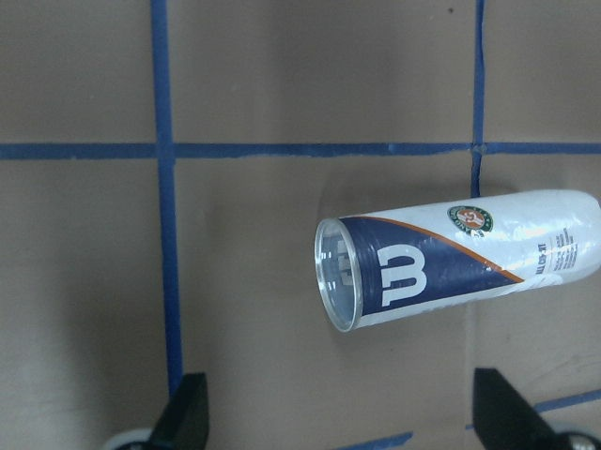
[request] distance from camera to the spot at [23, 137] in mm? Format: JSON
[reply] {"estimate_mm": 266}
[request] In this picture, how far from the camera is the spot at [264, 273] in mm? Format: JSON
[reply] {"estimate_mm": 317}
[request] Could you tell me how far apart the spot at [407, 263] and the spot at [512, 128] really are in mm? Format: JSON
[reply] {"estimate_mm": 184}
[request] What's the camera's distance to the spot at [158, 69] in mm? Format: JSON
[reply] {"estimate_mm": 283}
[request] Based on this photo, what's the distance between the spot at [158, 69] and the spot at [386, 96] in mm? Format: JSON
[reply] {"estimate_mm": 165}
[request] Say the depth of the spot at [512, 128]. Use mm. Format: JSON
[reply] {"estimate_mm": 367}
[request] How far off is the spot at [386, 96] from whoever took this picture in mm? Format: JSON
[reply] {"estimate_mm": 331}
